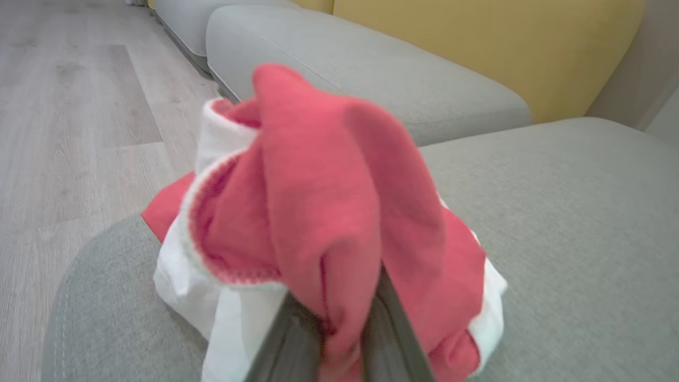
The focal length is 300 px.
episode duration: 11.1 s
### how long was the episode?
The episode lasted 11.1 s.

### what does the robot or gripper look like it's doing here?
It looks like the gripper is picking up or handling a piece of fabric over a seat.

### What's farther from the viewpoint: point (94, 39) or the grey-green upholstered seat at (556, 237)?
Point (94, 39)

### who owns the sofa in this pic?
Can't tell from the photo.

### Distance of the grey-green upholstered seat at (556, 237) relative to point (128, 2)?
3745 millimetres

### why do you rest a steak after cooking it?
Resting lets the juices settle so less runs out when you cut it.

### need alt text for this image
A gripper holds a bunched red and white cloth above a grey upholstered seat, with a yellow backrest behind.

